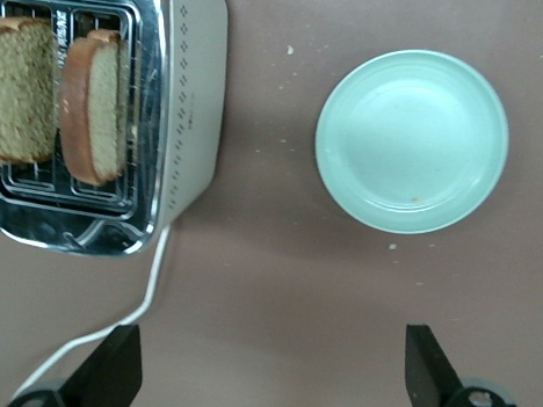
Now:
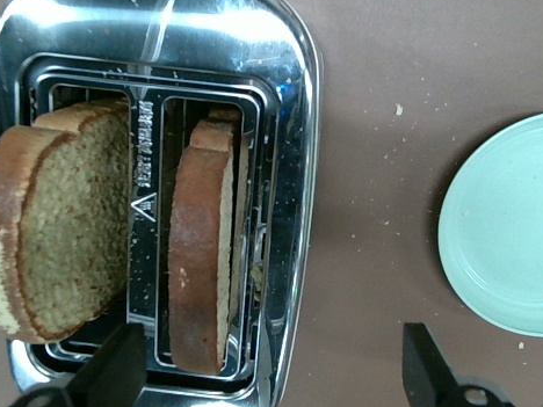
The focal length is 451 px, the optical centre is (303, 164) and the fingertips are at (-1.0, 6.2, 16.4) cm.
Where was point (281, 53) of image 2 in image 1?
out of view
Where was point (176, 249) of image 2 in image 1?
[63, 90]
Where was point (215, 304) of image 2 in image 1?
[87, 127]
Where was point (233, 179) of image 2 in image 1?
[117, 64]
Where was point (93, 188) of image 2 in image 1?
[31, 70]
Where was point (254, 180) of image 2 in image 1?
[131, 66]
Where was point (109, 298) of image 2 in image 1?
[46, 153]
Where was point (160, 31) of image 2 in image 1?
out of view
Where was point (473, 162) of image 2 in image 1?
[343, 89]
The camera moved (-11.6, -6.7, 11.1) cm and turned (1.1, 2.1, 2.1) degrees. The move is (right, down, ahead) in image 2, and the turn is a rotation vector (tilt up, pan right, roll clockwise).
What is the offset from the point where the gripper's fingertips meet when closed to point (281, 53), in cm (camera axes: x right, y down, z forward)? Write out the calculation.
In image 1: out of view, so can't triangulate
Depth by eye ≈ 19.4 cm
Right of the camera = (x - centre x) · depth / focal length = (281 - 303) · 19.4 / 451 = -0.9 cm
Down from the camera = (y - centre y) · depth / focal length = (53 - 164) · 19.4 / 451 = -4.8 cm
From the fingertips = (right, down, depth) - fingertips = (-0.9, -4.8, 19.4) - (-1.0, 6.2, 16.4) = (0.1, -11.0, 3.0) cm
Would closing now pinch that exact spot? no
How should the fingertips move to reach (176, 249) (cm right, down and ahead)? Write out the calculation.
In image 1: (63, 90)
Lens distortion: small
Without the rotation = (63, 90) rotated by (-1.1, -2.1, -2.1) degrees = (40, 107)
Parallax in y = 107 - 249 = -142 px
Pixels from centre = 107 - 164 = -57 px
Depth = (focal length · move down - pixels from centre · move ahead) / parallax = (451 · (-6.7) - (-57) · 11.1) / (-142) = (-3021.7 - (-632.7)) / (-142) = -2389 / (-142) = 16.8 cm
Right of the camera = (x - centre x) · depth / focal length = (176 - 303) · 16.8 / 451 = -4.7 cm
Down from the camera = (y - centre y) · depth / focal length = (249 - 164) · 16.8 / 451 = 3.2 cm
From the fingertips = (right, down, depth) - fingertips = (-4.7, 3.2, 16.8) - (-1.0, 6.2, 16.4) = (-3.7, -3.0, 0.4) cm
Would closing now pinch that exact spot? no
